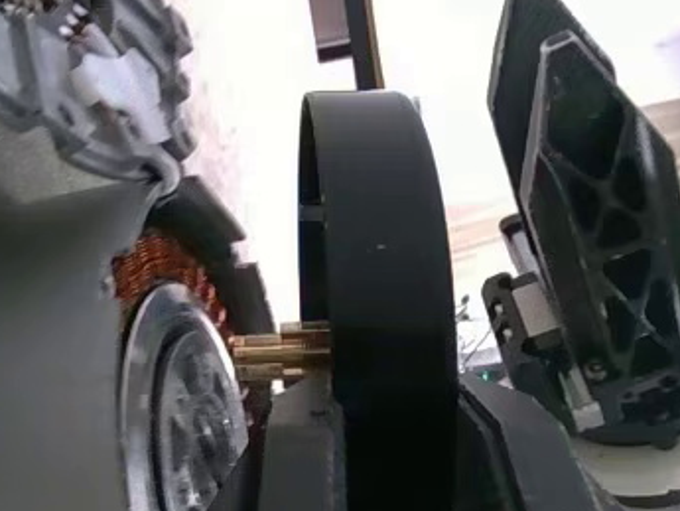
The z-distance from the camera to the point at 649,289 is 149 millimetres.
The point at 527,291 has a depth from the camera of 186 millimetres.
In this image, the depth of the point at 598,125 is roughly 133 millimetres.
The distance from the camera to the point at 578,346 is 158 millimetres.
